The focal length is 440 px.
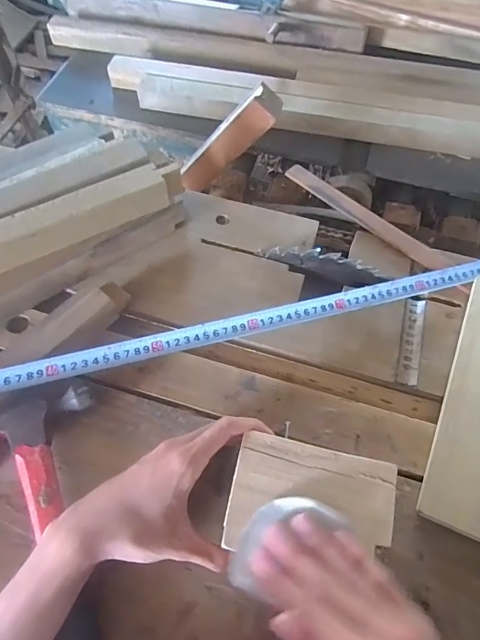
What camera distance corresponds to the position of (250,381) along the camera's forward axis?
17.53 inches

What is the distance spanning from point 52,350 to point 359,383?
12.35 inches

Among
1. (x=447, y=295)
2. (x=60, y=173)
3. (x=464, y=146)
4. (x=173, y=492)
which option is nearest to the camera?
(x=173, y=492)

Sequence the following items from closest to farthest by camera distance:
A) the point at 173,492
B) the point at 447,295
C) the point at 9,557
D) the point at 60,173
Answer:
the point at 173,492, the point at 9,557, the point at 60,173, the point at 447,295

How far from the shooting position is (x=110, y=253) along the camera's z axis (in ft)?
1.633

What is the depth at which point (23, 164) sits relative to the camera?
54.1 cm

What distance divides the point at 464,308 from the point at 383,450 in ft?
0.639

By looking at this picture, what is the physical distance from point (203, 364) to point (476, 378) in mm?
273

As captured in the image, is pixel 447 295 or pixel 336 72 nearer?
pixel 447 295

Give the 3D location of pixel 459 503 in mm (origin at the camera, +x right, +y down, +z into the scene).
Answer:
(189, 158, 376)

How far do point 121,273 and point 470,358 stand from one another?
0.391m

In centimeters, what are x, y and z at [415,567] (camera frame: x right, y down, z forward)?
(14.8, 20.8, 36.8)

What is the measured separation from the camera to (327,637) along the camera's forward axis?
26.8cm

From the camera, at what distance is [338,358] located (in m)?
0.459

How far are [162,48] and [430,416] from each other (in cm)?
78.7

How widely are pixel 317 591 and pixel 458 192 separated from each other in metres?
0.637

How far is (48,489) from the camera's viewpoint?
368mm

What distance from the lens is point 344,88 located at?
2.444 feet

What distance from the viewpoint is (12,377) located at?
15.86 inches

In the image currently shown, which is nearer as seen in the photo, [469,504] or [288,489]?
[288,489]

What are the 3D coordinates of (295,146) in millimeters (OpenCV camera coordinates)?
(94, -294, 737)

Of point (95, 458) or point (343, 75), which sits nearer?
point (95, 458)

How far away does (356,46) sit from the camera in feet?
2.637
